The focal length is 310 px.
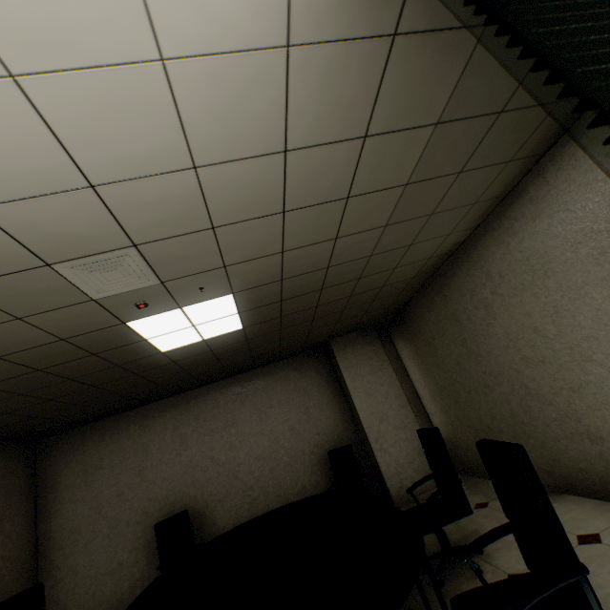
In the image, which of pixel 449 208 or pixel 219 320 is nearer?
pixel 449 208

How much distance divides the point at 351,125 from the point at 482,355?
142 inches

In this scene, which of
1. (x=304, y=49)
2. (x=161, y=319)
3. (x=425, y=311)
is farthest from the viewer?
(x=425, y=311)

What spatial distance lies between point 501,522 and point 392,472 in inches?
77.5

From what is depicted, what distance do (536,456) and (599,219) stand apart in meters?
2.87

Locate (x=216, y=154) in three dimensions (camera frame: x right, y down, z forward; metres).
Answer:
(-0.46, -0.78, 1.58)

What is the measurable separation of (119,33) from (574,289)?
3.61 metres

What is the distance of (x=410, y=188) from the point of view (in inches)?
96.0

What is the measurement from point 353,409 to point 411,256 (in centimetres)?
324

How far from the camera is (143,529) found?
4892 millimetres

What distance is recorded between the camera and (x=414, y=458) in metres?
5.27

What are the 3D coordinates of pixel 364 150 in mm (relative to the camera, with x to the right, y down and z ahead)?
(369, -965, 1910)

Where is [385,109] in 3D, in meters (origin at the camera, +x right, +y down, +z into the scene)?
(0.44, -1.08, 1.69)

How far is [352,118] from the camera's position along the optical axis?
168 centimetres

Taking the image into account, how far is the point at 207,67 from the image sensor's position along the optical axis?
1226 millimetres

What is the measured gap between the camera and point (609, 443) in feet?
9.35

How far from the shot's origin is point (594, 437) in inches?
117

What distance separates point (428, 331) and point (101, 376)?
479 centimetres

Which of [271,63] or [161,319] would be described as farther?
[161,319]

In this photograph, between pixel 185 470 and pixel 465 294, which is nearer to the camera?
pixel 465 294

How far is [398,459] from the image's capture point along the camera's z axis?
5.24 metres

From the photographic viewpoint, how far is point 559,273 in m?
2.84

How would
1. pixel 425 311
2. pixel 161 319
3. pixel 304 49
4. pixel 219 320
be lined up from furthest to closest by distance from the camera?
pixel 425 311 → pixel 219 320 → pixel 161 319 → pixel 304 49
